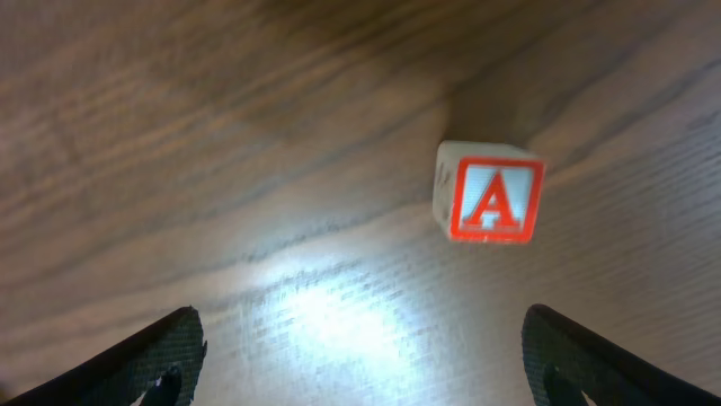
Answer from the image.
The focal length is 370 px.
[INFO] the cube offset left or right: 4.3 cm to the right.
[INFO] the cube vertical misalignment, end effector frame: 2.9 cm up.
